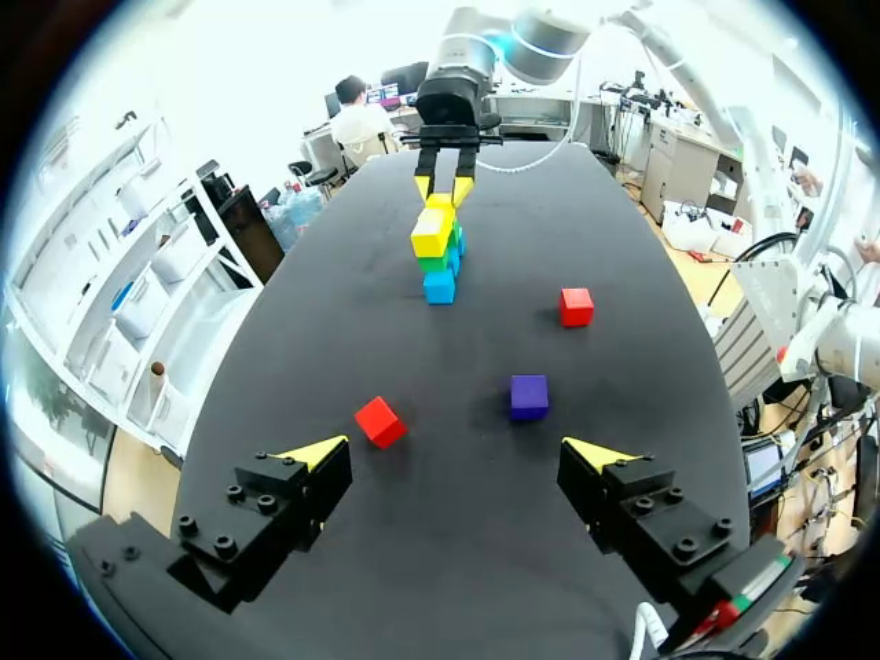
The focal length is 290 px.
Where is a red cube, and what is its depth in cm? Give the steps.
Pixel: (381, 420)
Edge pixels: (365, 404), (393, 442)
Apparent size = √((393 − 365)² + (442 − 404)²) = 47 px
True size ≈ 4.2 cm
Depth = focal length × true size ÷ apparent size = 290 × 4.2 ÷ 47 = 25.9 cm
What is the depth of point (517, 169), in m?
0.567
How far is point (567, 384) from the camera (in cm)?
26.3
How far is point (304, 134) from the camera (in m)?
2.084
